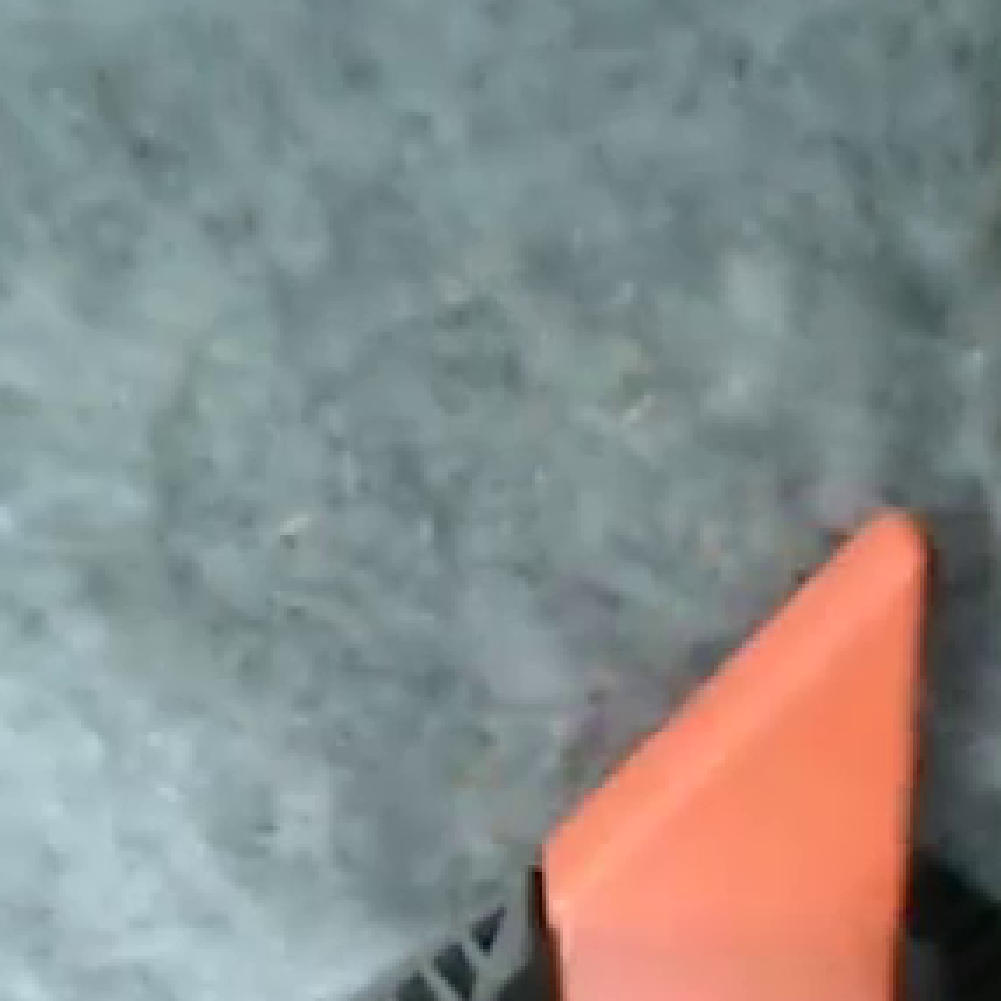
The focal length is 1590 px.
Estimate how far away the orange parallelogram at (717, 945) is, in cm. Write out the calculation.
True size ≈ 2.4 cm
Edge pixels: (552, 934), (898, 959)
Size in the image = √((898 − 552)² + (959 − 934)²) = 347 px
Distance from the camera = focal length × true size / size in the image = 1590 × 2.4 / 347 = 11.0 cm
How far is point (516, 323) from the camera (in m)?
0.098
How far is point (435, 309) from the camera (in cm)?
9.7
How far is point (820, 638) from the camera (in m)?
0.100
